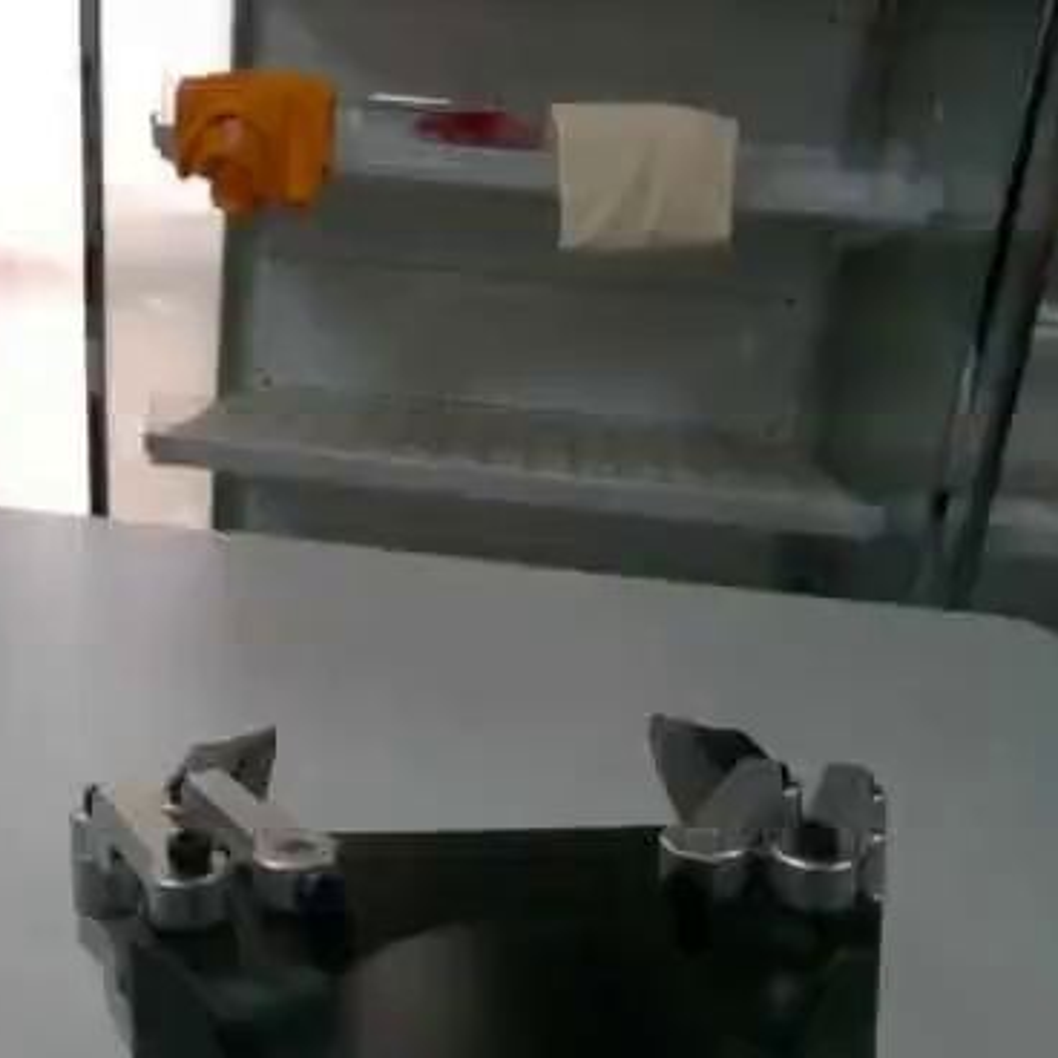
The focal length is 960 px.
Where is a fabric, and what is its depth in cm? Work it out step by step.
Position in the image: (645, 153)
Edge pixels: (559, 178), (734, 178)
Apparent size = 734 − 559 = 175 px
Actual size ≈ 19.1 cm
Distance = focal length × actual size ÷ apparent size = 960 × 19.1 ÷ 175 = 104.8 cm
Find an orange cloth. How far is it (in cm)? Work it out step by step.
Position in the image: (254, 116)
Edge pixels: (176, 143), (332, 143)
Apparent size = 332 − 176 = 156 px
Actual size ≈ 18.1 cm
Distance = focal length × actual size ÷ apparent size = 960 × 18.1 ÷ 156 = 111.4 cm
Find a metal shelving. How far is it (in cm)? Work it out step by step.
Position in the image: (567, 461)
Edge pixels: (178, 419), (844, 490)
Apparent size = √((844 − 178)² + (490 − 419)²) = 670 px
Actual size ≈ 87.2 cm
Distance = focal length × actual size ÷ apparent size = 960 × 87.2 ÷ 670 = 124.9 cm
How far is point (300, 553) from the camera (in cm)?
61.8
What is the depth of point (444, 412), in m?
1.433
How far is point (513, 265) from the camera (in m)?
1.436
